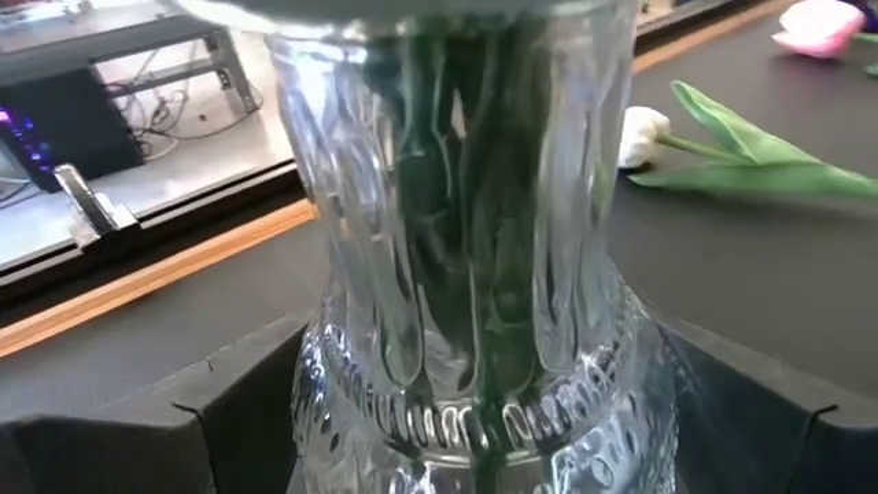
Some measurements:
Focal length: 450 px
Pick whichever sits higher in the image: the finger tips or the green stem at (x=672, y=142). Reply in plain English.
In the image, the green stem at (x=672, y=142) appears higher than the finger tips.
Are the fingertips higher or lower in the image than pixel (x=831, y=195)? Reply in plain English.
In the image, the fingertips appear lower than pixel (x=831, y=195).
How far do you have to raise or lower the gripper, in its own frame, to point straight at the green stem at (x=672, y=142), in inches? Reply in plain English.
Move the gripper 1.2 in up.
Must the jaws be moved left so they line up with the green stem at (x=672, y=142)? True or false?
false
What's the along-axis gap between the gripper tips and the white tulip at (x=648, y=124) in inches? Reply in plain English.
5.7 in ahead.
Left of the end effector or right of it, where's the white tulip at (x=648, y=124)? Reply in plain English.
Right.
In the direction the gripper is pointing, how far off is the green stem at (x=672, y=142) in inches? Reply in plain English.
About 5.5 in.
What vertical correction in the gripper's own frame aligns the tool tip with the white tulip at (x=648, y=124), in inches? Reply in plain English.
Shift 1.5 in up.
